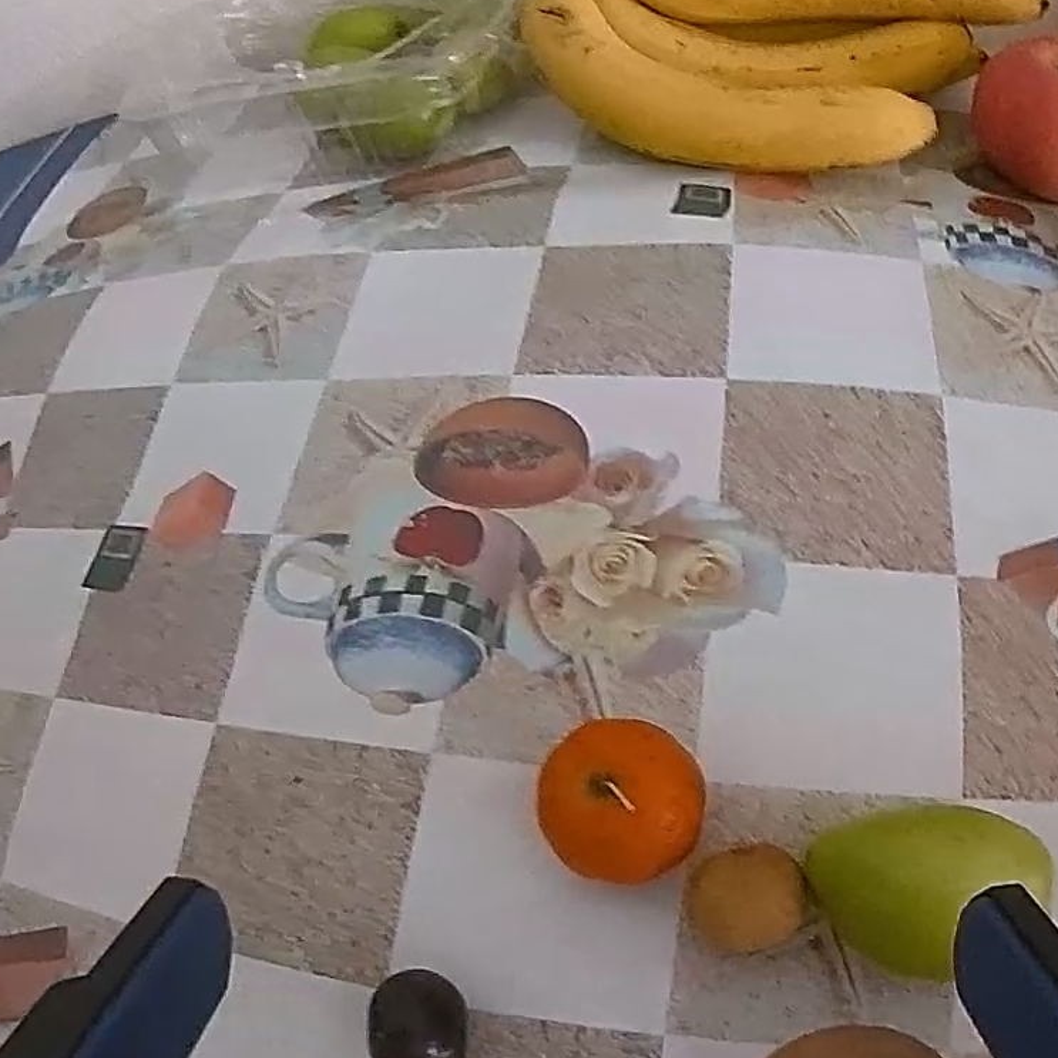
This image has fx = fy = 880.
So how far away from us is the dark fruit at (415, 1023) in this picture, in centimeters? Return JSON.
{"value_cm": 17.0}
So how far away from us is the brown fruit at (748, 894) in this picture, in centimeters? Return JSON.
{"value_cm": 17.3}
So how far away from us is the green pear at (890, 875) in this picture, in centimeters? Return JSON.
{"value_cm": 16.2}
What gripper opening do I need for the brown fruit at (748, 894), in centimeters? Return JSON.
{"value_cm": 2.6}
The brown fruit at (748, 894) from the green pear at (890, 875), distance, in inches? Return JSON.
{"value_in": 1.2}
